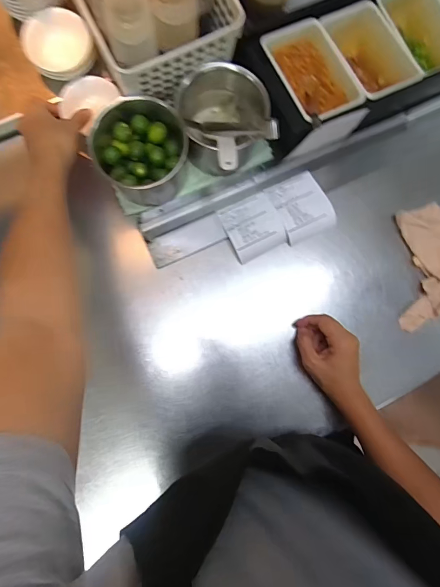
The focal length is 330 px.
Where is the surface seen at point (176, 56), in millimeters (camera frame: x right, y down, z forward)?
(-52, -281, 391)

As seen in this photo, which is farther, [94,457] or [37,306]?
[94,457]

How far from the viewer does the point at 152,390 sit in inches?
18.57

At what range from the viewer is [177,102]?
42.2 cm

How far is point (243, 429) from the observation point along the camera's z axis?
456 millimetres

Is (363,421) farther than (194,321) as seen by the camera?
No

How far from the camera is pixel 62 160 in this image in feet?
1.228

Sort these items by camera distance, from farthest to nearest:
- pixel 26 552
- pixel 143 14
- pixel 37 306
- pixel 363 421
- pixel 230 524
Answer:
pixel 363 421
pixel 143 14
pixel 37 306
pixel 230 524
pixel 26 552

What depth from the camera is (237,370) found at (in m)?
0.473

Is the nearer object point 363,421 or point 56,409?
point 56,409

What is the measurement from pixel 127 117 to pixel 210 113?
0.390 feet

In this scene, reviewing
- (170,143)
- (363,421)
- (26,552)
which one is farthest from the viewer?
(170,143)

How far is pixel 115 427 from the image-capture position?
0.455 meters

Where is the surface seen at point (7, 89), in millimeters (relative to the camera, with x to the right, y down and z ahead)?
(-313, -300, 485)

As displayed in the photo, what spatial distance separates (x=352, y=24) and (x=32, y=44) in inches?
17.91

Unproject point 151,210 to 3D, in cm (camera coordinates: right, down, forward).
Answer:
(-9.9, -12.1, 47.9)

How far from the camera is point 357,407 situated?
410mm

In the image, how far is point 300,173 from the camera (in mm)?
498

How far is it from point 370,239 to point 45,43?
1.741 ft

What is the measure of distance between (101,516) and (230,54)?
615 mm

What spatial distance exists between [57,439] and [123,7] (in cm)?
40.9

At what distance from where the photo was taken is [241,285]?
19.40 inches

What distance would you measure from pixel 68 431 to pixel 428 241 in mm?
514
